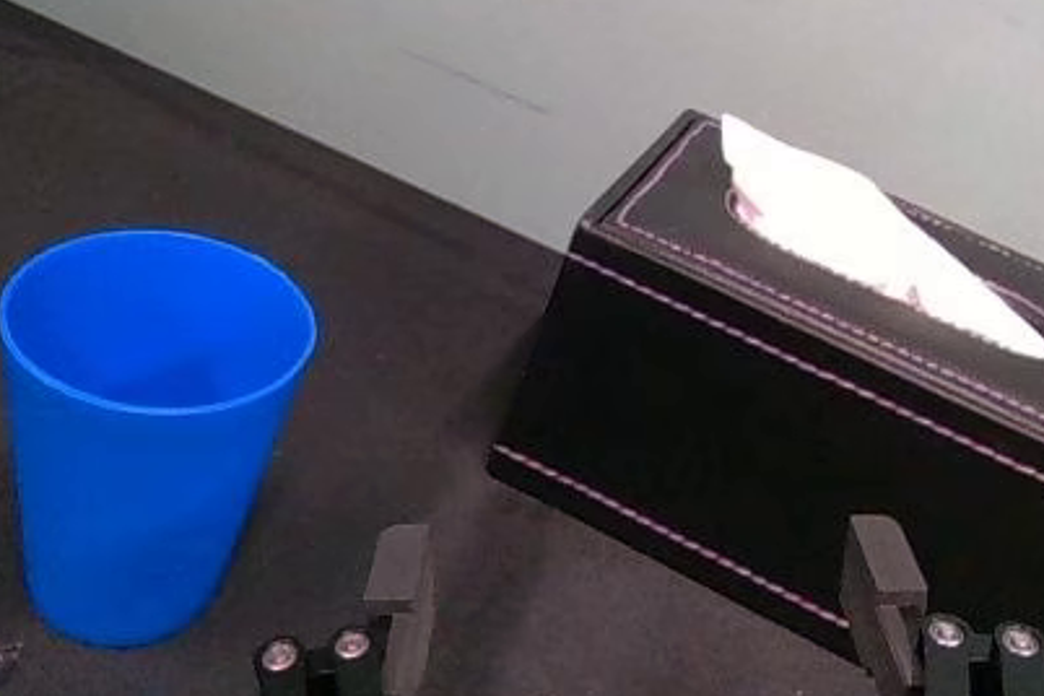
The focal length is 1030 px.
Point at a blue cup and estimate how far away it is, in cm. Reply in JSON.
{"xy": [151, 437], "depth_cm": 19.4}
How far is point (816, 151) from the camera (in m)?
0.656
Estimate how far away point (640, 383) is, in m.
0.291
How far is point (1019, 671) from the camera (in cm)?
14.5
